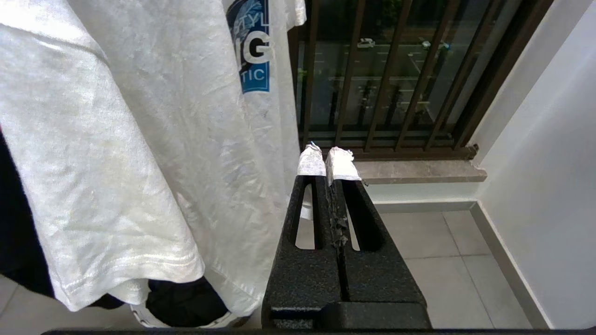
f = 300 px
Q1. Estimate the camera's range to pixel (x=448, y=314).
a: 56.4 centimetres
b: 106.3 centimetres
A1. b

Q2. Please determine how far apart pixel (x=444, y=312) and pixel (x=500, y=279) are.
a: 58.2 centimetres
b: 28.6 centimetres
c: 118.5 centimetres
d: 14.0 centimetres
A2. b

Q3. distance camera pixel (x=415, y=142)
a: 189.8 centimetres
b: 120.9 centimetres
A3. b

